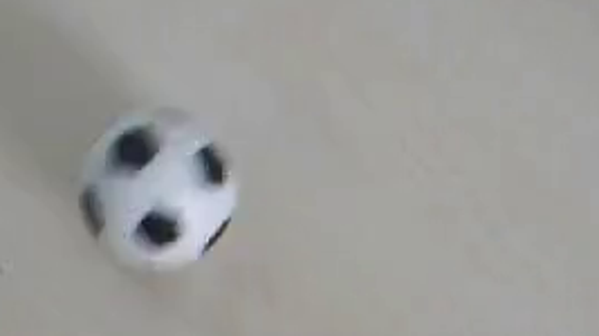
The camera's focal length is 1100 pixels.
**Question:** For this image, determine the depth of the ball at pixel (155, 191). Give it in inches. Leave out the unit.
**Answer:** 10.3

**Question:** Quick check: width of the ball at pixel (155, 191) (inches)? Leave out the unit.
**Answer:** 1.5

